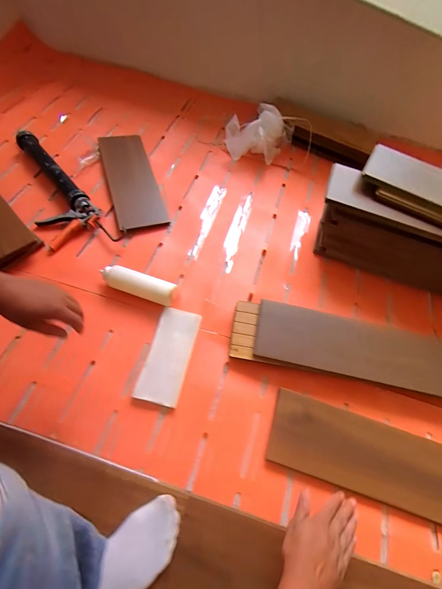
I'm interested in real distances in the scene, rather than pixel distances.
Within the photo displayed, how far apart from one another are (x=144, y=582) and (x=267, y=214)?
35.93 inches

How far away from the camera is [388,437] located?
1.907ft

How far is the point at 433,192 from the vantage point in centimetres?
72.3

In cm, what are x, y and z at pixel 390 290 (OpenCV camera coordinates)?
(47.3, -1.1, 73.3)

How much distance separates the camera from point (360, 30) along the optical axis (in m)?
0.713

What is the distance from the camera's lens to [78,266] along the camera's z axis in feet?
2.480

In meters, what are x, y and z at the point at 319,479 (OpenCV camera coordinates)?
(0.204, 0.385, 0.547)

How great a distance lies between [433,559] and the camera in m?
0.508

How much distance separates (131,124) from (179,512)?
1.247 meters

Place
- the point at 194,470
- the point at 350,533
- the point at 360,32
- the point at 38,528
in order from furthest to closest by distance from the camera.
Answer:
1. the point at 360,32
2. the point at 194,470
3. the point at 350,533
4. the point at 38,528

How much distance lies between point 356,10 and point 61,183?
90.3 cm

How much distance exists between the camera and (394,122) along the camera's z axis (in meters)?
1.186

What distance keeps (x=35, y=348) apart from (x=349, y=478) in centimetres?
75.8

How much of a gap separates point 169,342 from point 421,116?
145.6cm

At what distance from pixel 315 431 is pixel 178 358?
350 mm

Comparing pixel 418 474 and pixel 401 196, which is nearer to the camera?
pixel 418 474

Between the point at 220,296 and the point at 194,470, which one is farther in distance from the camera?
the point at 220,296

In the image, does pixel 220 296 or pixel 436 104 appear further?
pixel 436 104

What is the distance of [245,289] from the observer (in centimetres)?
74.2

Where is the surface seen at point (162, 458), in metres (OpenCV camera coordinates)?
(-0.125, 0.348, 0.555)

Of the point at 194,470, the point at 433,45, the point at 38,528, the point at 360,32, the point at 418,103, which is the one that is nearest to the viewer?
the point at 38,528

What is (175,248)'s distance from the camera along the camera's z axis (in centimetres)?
80.6

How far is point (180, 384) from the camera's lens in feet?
2.004
